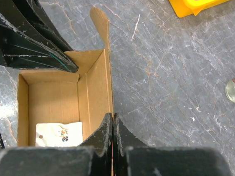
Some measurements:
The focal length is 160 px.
Input: Distance between end-effector fingertips and the white slip at pixel (59, 133)?
Output: 16 cm, roughly.
